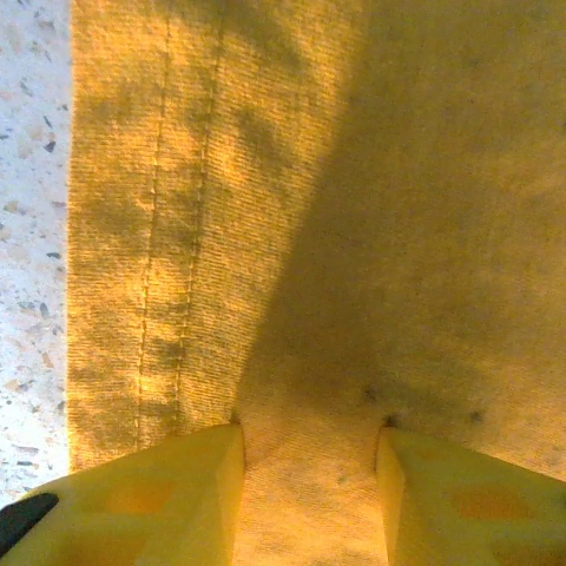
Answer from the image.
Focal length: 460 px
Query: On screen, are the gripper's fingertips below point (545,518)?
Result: no
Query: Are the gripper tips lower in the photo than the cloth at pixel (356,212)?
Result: yes
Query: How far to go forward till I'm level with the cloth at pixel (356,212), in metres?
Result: 0.008 metres
